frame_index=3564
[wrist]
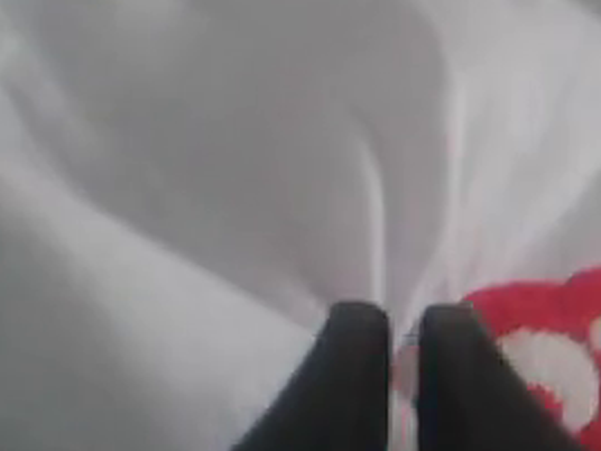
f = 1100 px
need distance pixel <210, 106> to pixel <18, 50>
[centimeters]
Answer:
3.6 cm
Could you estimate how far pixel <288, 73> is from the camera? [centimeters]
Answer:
22.0 cm
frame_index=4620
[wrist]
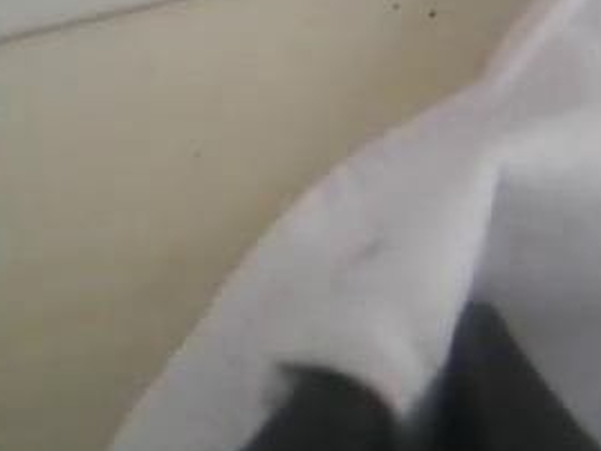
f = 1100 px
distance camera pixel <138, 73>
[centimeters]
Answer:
23.5 cm
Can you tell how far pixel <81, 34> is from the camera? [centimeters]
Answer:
23.7 cm
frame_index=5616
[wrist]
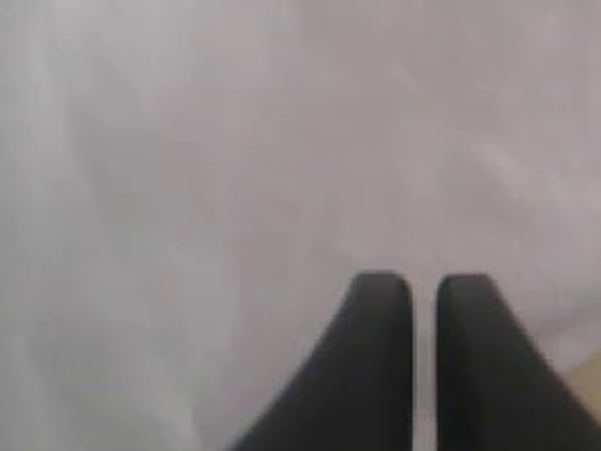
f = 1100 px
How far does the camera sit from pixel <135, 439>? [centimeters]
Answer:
24.5 cm
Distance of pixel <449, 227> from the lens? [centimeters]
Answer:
26.1 cm
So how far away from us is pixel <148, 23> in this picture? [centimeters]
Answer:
24.7 cm
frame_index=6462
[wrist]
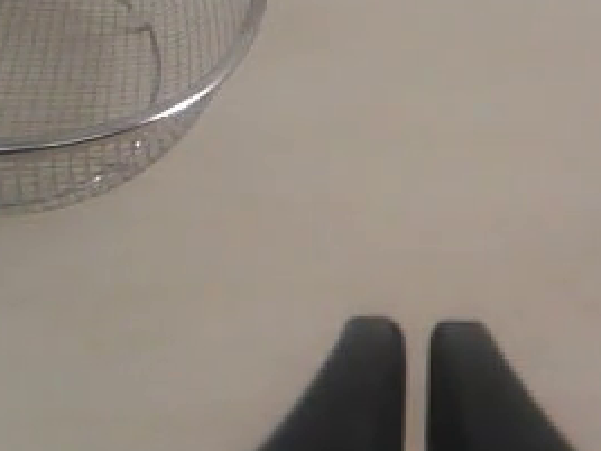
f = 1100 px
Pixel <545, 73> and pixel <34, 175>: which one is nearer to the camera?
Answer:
Pixel <34, 175>
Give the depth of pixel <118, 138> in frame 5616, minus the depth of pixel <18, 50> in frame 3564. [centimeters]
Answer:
4.4 cm
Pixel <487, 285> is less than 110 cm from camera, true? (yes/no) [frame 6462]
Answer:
Yes
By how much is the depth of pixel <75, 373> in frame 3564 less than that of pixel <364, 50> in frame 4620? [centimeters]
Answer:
5.6 cm
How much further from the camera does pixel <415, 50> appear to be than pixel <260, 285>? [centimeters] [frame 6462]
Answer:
18.1 cm
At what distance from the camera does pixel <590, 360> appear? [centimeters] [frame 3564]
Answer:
25.4 cm
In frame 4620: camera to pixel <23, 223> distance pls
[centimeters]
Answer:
22.4 cm
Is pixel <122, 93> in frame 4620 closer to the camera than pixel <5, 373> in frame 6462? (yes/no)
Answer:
Yes
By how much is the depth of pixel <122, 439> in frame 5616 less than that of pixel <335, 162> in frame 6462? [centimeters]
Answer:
27.9 cm
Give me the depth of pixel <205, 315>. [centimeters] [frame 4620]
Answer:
21.7 cm
